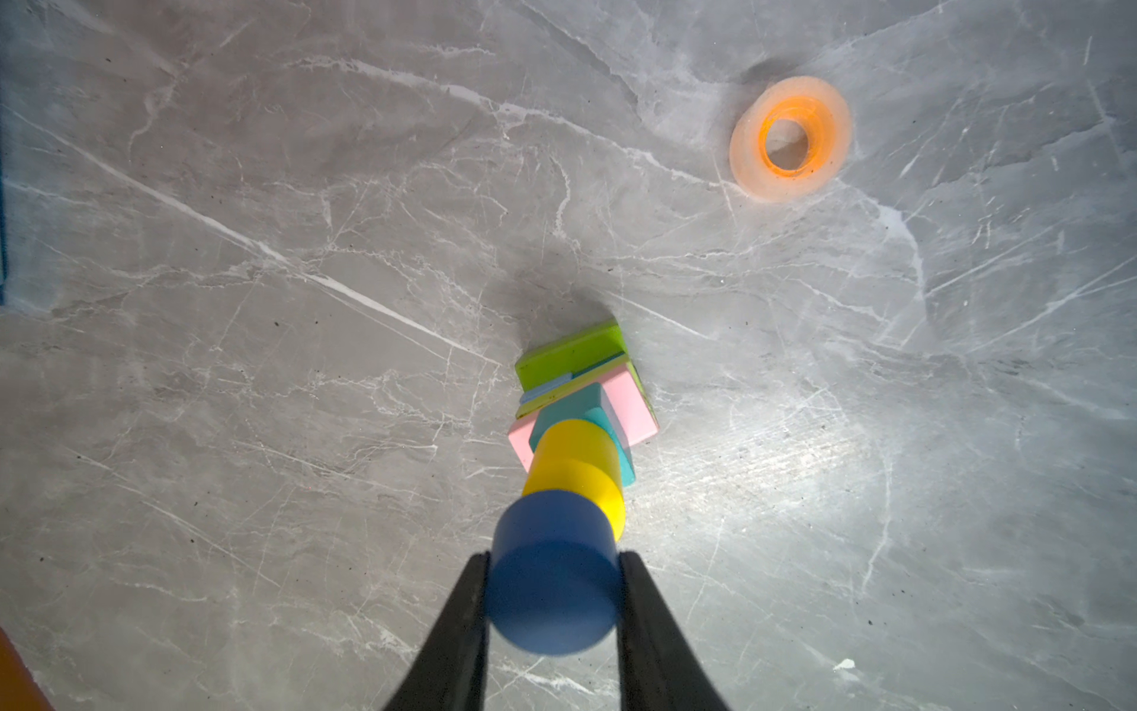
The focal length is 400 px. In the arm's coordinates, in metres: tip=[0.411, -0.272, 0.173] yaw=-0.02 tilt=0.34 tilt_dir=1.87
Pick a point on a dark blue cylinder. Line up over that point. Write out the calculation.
Dark blue cylinder: pixel (554, 581)
Where the gripper would land: (550, 579)
Offset right in the picture ≈ 0.002 m
Offset up in the picture ≈ 0.008 m
Picture right, in the arm's axes = (cos(yaw), sin(yaw)) = (cos(-0.02), sin(-0.02)) = (1.000, -0.020)
Picture up, in the arm's axes = (-sin(yaw), cos(yaw)) = (0.020, 1.000)
Move = offset right × picture right + offset up × picture up = 0.002 × (1.000, -0.020) + 0.008 × (0.020, 1.000) = (0.002, 0.008) m
New position = tip + move = (0.411, -0.272) + (0.002, 0.008) = (0.413, -0.264) m
Length of the move = √(0.002² + 0.008²) = 0.008 m
Already lined up (within 0.02 m)? 0.008 < 0.02, so yes
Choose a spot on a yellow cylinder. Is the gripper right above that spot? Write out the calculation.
Yellow cylinder: pixel (578, 468)
Where the gripper would land: (550, 579)
Offset right in the picture ≈ 0.006 m
Offset up in the picture ≈ 0.018 m
Picture right, in the arm's axes = (cos(yaw), sin(yaw)) = (cos(-0.02), sin(-0.02)) = (1.000, -0.020)
Picture up, in the arm's axes = (-sin(yaw), cos(yaw)) = (0.020, 1.000)
Move = offset right × picture right + offset up × picture up = 0.006 × (1.000, -0.020) + 0.018 × (0.020, 1.000) = (0.006, 0.018) m
New position = tip + move = (0.411, -0.272) + (0.006, 0.018) = (0.417, -0.254) m
Length of the move = √(0.006² + 0.018²) = 0.019 m
Lined up (within 0.02 m)? 0.019 < 0.02, so yes
